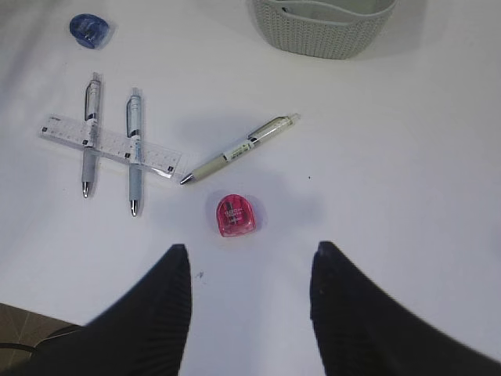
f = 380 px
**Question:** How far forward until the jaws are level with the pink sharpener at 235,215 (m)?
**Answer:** About 0.228 meters.

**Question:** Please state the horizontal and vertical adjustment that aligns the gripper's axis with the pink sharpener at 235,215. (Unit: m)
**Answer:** The gripper should go 0.009 meters to the left and 0.122 meters down.

